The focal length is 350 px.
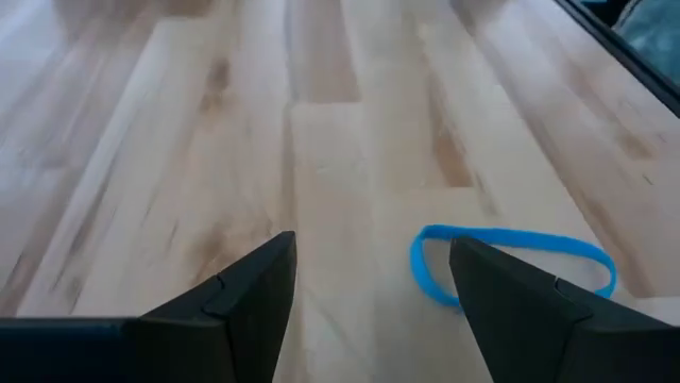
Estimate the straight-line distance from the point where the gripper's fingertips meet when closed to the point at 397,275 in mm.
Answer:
26

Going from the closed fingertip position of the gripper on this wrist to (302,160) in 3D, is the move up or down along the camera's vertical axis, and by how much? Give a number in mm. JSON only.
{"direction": "up", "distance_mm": 35}

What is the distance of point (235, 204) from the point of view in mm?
147

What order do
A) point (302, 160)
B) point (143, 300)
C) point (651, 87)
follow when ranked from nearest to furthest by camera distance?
point (143, 300), point (302, 160), point (651, 87)

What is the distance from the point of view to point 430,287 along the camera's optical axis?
0.404 feet

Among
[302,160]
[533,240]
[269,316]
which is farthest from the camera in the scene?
[302,160]

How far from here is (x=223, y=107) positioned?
0.613 ft

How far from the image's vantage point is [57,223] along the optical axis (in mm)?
137

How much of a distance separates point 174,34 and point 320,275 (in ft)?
0.664

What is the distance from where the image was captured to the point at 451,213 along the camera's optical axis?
0.150 m

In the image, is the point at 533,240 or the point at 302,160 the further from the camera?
the point at 302,160

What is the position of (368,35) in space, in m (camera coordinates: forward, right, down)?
(0.243, 0.018, -0.112)

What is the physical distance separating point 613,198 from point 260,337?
0.171 metres

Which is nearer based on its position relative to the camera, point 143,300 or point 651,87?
point 143,300

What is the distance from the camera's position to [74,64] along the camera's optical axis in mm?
205

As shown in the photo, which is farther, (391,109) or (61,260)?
(391,109)

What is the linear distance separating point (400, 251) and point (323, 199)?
40 millimetres

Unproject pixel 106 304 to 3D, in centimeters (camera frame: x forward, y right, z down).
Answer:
(11.8, -8.2, 3.8)

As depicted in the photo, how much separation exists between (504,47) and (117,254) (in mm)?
263

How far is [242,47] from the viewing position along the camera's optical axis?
0.226m

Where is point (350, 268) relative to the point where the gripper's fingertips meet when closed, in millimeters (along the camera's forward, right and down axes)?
(22, -7, 9)

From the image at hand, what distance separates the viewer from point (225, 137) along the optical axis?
0.172 m

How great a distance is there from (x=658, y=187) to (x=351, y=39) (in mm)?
195

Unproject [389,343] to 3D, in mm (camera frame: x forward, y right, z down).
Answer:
(115, 16, 50)

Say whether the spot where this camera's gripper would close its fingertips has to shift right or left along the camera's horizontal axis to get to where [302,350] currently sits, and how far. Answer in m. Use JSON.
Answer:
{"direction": "left", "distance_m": 0.023}

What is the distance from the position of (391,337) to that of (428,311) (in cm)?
1.7

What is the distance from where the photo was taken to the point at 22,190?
0.146 metres
